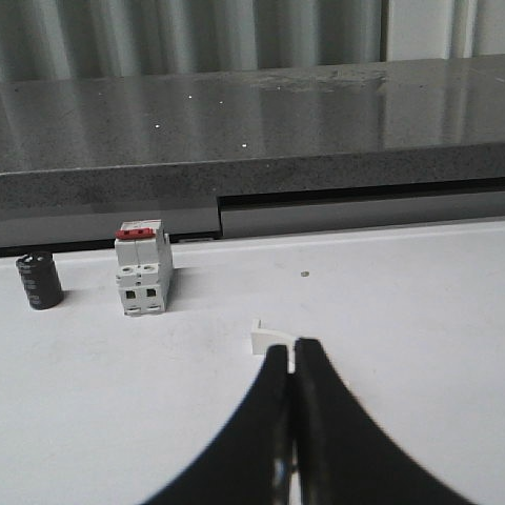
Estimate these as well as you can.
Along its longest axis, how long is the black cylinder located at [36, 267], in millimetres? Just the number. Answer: 53
